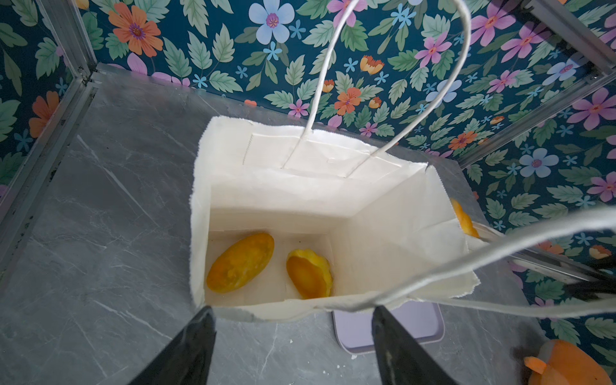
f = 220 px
Seen from the camera, point <494, 322> lies at a depth of 53.9 centimetres.
Point <297, 38> sits 45.8 centimetres from the camera.
Weighing point <547, 300> against point <110, 149> for camera distance, the nearer is point <110, 149>.
Taking depth into account, point <443, 364> and point <547, 300> are 49.2 centimetres apart.
